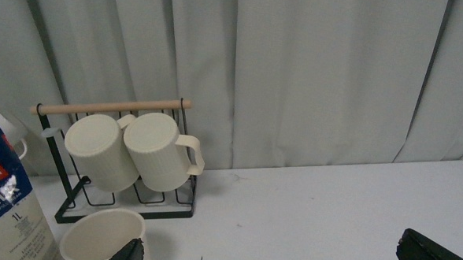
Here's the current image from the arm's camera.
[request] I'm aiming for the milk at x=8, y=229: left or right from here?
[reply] left
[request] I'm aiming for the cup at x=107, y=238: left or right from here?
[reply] left
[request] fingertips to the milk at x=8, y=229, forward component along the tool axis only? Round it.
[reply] 15 cm
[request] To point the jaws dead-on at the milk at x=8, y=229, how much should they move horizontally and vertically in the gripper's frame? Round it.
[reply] left 22 cm / down 13 cm
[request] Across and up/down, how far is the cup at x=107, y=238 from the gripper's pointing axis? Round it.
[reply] left 17 cm / down 21 cm
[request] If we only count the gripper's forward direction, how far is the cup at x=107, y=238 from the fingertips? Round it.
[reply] 23 cm
